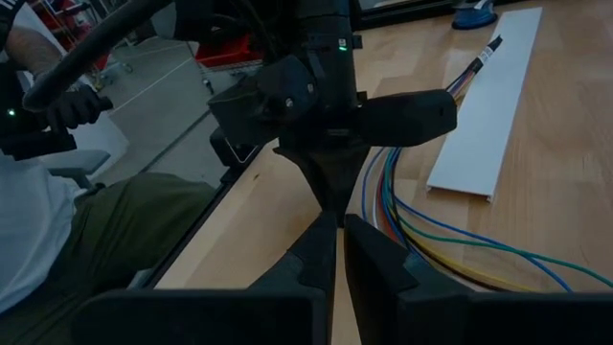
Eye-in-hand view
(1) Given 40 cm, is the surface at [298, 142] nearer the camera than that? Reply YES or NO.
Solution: YES.
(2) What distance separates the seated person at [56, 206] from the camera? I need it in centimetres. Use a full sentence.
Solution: Looking through the camera, the seated person at [56, 206] is about 51.8 cm away.
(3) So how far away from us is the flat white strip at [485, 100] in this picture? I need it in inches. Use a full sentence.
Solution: The flat white strip at [485, 100] is at a depth of 13.0 in.
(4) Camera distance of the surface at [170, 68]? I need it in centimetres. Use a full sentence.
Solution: From the viewpoint of this photo, the surface at [170, 68] is 382.5 cm away.
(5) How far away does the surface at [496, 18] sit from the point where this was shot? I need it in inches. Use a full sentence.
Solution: The estimated depth of the surface at [496, 18] from the camera is 19.0 in.
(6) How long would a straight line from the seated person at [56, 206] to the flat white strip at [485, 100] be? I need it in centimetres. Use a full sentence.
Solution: The Euclidean distance from the seated person at [56, 206] to the flat white strip at [485, 100] measures 65.4 cm.
